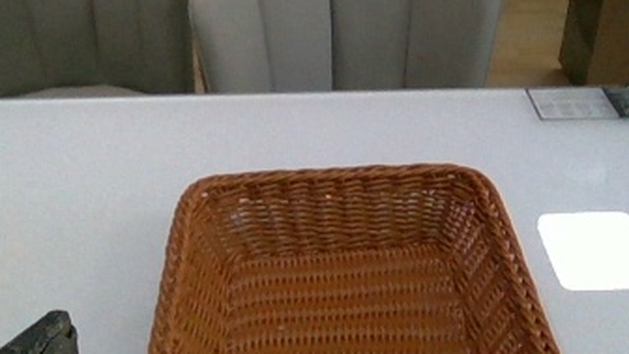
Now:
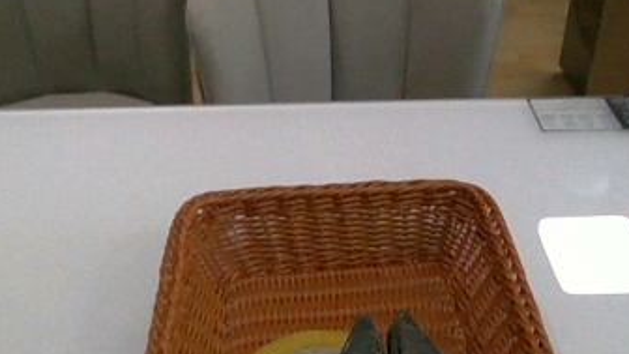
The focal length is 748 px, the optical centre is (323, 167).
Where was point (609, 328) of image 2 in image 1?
[604, 309]
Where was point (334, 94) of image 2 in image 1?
[335, 84]
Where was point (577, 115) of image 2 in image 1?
[575, 104]
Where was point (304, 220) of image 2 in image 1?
[306, 203]
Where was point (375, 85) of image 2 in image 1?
[375, 77]
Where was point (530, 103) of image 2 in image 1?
[528, 93]
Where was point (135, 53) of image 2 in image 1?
[138, 46]
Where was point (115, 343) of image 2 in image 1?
[121, 322]
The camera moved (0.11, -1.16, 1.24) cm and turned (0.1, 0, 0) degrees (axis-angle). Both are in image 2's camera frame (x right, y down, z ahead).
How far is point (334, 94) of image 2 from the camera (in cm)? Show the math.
Same point in image 1: (335, 84)
Lens distortion: small
With the camera's turn undone = (335, 84) rotated by (-0.1, 0, 0) degrees = (335, 85)
Parallax in y = 85 - 94 = -9 px, too small to triangulate
Depth by eye ≈ 123.0 cm
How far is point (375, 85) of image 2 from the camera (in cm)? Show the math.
Same point in image 1: (375, 77)
Lens distortion: small
With the camera's turn undone = (375, 77) rotated by (-0.1, 0, 0) degrees = (375, 78)
Parallax in y = 78 - 85 = -7 px, too small to triangulate
Depth by eye ≈ 121.3 cm
